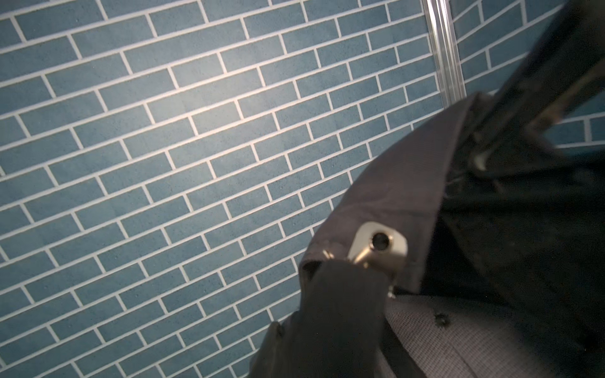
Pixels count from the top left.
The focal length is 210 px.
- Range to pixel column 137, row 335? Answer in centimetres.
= 40
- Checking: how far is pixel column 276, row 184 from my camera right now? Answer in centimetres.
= 45
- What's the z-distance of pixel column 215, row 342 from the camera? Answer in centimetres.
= 45
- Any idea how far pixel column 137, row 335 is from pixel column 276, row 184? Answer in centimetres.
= 38
